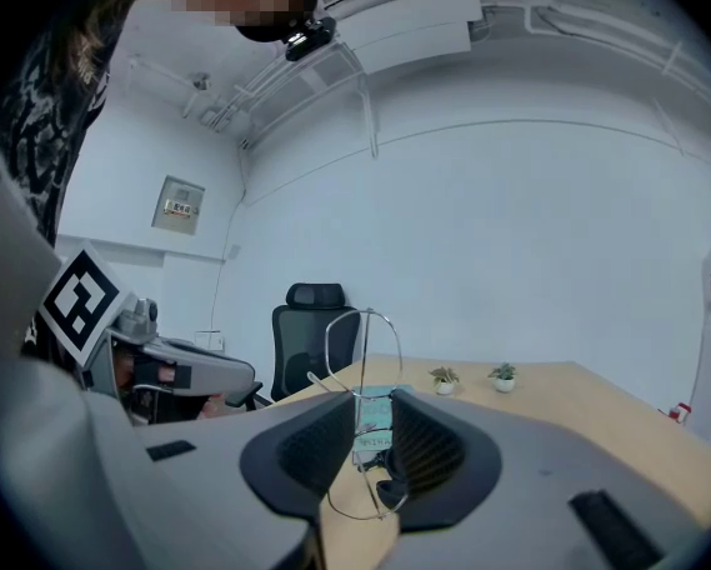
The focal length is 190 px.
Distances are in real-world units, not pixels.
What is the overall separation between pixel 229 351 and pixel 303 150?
93.50 inches

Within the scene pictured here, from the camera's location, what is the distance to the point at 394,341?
3.270 ft

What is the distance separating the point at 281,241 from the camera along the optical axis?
1.590m

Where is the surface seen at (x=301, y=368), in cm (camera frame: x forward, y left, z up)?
(100.9, 31.4, -47.4)

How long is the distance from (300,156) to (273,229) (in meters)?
0.757

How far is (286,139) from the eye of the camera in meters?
1.787

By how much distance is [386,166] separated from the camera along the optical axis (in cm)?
113.6

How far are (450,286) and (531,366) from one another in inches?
20.94

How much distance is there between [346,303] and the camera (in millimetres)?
1182

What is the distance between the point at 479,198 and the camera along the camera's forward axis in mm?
828

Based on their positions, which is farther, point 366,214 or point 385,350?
point 366,214

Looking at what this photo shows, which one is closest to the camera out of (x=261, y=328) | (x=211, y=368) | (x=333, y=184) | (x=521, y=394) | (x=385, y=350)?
(x=211, y=368)

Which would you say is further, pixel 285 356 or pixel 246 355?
pixel 246 355

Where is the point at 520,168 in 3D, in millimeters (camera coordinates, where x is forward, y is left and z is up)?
(709, -877, 654)

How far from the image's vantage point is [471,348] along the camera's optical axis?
0.784 meters

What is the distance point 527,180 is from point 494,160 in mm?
220

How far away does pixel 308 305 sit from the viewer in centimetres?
114.0
